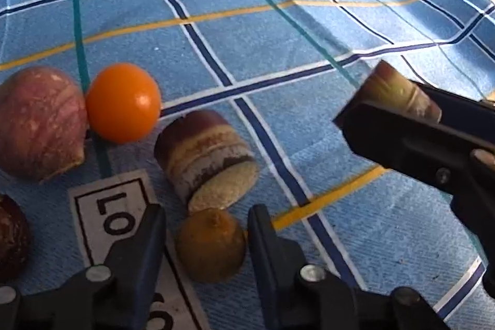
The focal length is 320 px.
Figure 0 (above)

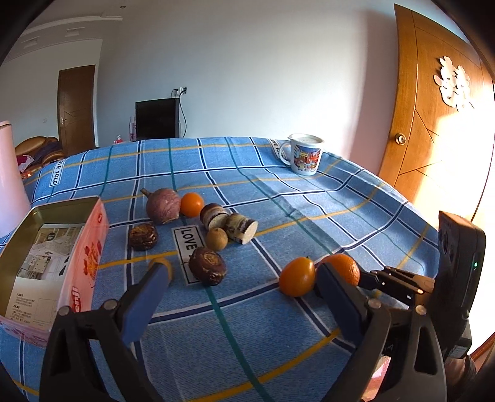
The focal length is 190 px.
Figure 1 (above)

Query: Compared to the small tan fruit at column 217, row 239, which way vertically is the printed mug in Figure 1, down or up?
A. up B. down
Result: A
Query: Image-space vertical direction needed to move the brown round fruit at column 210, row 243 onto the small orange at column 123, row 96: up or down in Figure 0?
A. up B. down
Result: A
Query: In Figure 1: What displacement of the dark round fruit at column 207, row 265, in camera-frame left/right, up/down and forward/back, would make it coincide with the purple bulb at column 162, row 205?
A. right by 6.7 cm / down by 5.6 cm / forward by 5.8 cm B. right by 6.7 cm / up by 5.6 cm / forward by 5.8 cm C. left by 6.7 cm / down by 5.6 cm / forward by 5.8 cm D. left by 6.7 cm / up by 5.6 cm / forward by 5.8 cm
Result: D
